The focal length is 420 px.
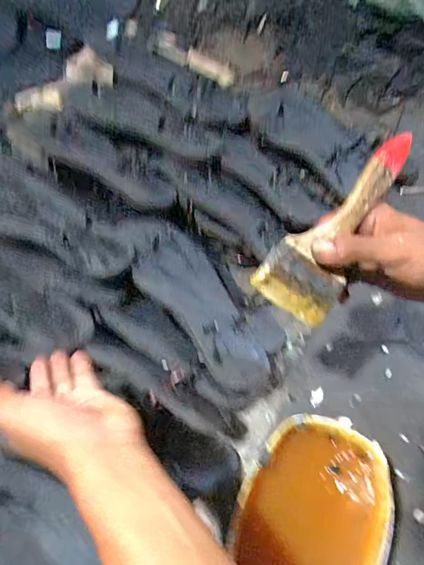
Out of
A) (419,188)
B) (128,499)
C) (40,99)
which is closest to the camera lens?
(128,499)

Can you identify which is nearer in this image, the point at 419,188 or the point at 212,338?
the point at 212,338

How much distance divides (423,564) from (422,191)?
1.653 ft

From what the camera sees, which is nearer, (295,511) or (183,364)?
(295,511)

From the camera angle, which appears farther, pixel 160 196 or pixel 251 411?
pixel 160 196

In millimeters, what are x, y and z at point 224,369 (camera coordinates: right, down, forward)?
(15, 108, 510)

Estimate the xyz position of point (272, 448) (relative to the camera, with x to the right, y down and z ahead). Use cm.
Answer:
(6.0, 16.4, 40.2)

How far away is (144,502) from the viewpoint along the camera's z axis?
0.843 feet

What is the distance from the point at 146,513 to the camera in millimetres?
252

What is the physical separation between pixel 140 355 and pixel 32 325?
0.400 feet

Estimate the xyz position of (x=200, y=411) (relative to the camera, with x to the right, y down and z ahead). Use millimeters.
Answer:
(-14, 156, 498)

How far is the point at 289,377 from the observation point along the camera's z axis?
1.727 ft

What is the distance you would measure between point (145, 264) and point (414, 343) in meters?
0.366

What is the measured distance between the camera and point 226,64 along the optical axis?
0.802m

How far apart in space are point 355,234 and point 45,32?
755 mm

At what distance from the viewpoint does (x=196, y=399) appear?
1.641ft

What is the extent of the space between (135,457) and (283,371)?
0.285m

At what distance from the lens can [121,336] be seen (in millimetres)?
507

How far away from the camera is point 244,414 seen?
1.644 feet

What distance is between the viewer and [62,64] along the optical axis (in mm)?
850

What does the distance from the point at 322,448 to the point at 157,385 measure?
0.669 ft

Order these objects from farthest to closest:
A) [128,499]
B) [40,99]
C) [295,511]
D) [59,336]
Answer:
[40,99]
[59,336]
[295,511]
[128,499]

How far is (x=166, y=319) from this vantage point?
51.3 cm
